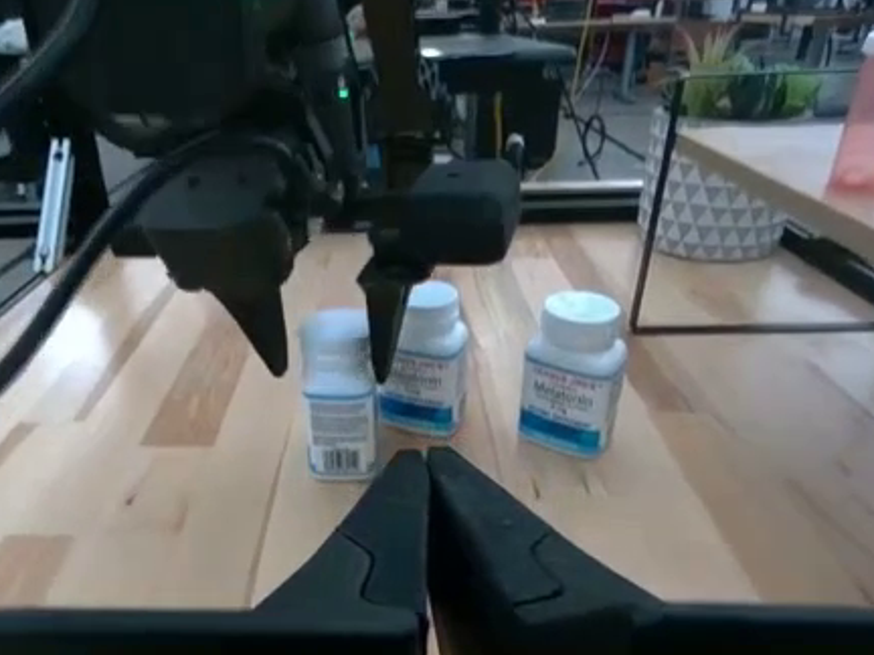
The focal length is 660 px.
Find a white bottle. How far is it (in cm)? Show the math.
Location: (577, 354)
Edge pixels: (561, 452), (586, 292)
Span in the image = √((586 − 561)² + (452 − 292)²) = 162 px
True span ≈ 9.0 cm
Distance from the camera = focal length × true span ÷ span in the image = 660 × 9.0 ÷ 162 = 36.7 cm
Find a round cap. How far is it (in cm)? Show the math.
Location: (581, 312)
Edge pixels: (541, 321), (618, 321)
Span in the image = 618 − 541 = 77 px
True span ≈ 3.8 cm
Distance from the camera = focal length × true span ÷ span in the image = 660 × 3.8 ÷ 77 = 32.6 cm
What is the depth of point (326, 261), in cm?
64.7
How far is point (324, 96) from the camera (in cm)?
24.8
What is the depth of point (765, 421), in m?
0.394
